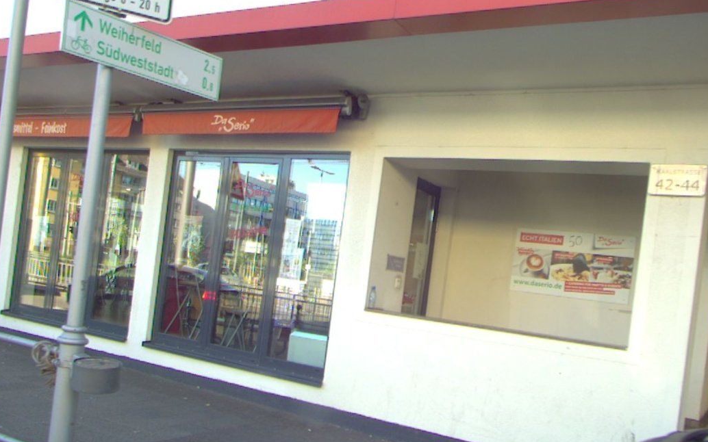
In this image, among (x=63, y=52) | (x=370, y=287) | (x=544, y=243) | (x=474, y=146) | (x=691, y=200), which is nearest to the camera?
(x=63, y=52)

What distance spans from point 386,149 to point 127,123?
340 centimetres

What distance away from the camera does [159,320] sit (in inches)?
329

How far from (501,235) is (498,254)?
0.75 feet

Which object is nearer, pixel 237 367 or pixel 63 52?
pixel 63 52

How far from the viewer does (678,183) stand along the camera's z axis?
545 centimetres

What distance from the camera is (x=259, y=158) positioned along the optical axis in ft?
25.6

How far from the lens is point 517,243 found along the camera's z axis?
8156mm

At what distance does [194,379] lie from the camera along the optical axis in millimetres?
7828

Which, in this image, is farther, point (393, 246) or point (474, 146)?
point (393, 246)

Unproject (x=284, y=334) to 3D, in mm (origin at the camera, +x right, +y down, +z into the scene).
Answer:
(-788, 1249, 7607)

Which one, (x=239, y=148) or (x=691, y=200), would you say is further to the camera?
(x=239, y=148)

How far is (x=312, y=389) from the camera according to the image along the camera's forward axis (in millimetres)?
6982

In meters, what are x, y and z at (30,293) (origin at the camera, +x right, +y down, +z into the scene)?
(-4.89, 1.06, 10.25)

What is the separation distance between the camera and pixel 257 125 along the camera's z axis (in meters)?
7.34

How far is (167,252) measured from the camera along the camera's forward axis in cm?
838

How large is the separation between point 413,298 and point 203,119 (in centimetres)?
329

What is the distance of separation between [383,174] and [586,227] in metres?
2.56

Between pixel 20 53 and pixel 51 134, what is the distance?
5504mm

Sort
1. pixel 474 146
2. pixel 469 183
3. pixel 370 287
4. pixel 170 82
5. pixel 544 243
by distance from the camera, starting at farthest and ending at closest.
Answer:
1. pixel 469 183
2. pixel 544 243
3. pixel 370 287
4. pixel 474 146
5. pixel 170 82

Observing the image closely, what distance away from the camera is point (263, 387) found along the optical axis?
7286 millimetres

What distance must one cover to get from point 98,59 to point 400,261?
4.38 meters

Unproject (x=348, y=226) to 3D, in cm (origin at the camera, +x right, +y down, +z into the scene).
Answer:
(-5, 7, 704)
